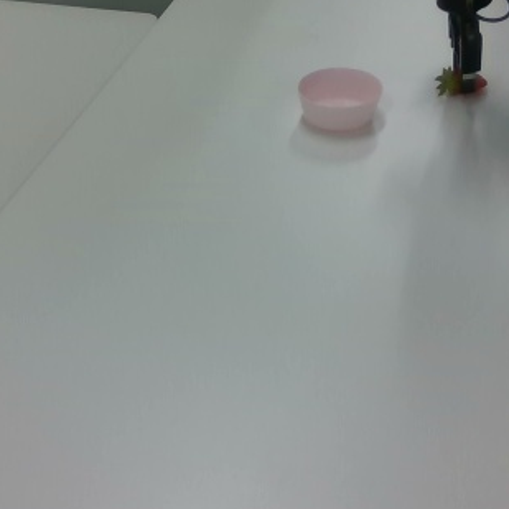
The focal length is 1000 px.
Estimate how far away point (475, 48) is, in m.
1.36
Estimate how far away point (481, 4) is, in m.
1.36
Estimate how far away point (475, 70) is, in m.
1.39
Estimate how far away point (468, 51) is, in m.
1.37
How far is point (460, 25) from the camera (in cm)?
138.1
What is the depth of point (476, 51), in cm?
136.8
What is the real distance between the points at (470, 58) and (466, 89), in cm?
6.4
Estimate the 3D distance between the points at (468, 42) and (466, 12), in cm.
4.2
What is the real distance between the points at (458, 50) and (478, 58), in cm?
3.8
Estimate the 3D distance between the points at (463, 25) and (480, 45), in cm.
3.8
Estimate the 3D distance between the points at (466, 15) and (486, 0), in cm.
3.2
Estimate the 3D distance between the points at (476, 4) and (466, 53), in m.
0.07
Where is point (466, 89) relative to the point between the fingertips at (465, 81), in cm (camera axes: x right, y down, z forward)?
-1.1, 1.8, -3.9
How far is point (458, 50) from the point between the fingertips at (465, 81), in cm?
7.7
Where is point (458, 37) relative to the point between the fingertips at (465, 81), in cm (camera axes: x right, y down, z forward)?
-2.9, -5.2, -6.1
